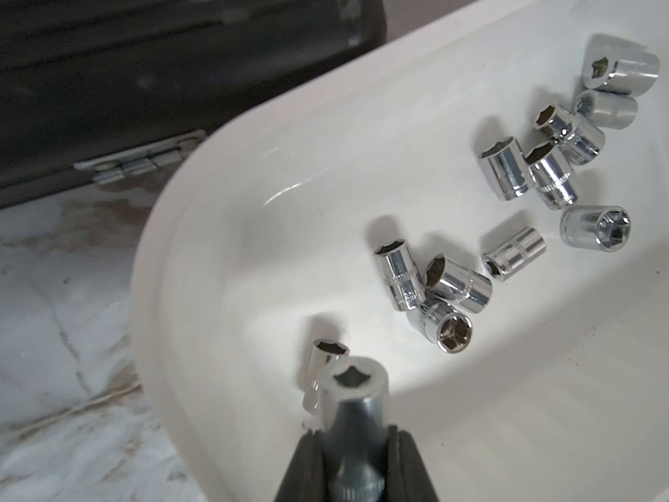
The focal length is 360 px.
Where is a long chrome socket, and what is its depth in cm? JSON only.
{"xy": [595, 226], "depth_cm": 16.0}
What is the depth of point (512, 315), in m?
0.175
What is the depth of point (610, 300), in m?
0.187
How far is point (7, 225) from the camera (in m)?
0.125
